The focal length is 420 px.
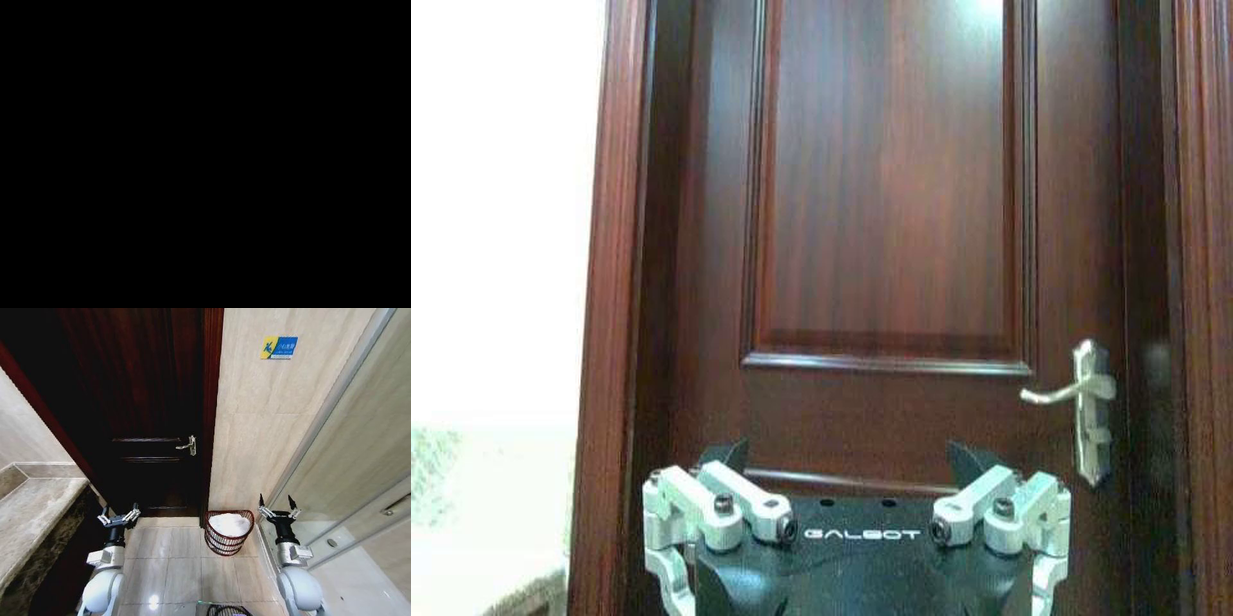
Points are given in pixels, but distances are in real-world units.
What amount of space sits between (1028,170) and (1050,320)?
0.166 m

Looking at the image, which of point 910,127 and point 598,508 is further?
point 910,127

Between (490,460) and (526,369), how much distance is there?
10.8cm

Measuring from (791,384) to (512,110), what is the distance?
21.40 inches

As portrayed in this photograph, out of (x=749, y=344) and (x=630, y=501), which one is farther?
(x=749, y=344)

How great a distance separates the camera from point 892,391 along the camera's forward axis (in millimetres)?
623

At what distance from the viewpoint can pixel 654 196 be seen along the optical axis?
24.63 inches

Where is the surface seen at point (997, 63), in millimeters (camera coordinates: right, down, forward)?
(254, -283, 625)

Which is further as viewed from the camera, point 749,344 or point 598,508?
point 749,344

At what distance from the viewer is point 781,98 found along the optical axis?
2.246 ft

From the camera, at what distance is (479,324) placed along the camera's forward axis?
2.060ft

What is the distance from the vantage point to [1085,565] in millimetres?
562

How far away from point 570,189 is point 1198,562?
0.872m

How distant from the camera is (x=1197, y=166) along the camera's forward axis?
18.68 inches

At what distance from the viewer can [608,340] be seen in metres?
0.581

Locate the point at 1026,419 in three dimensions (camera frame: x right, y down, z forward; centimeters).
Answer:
(28.0, 11.1, 58.7)

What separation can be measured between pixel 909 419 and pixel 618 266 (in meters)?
0.447

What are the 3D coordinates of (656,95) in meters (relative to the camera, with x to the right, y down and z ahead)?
(-0.257, -0.248, 0.628)

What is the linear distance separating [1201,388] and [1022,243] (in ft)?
0.783

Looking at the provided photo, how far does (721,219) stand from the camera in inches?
27.03

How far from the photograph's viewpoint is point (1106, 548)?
0.559 m
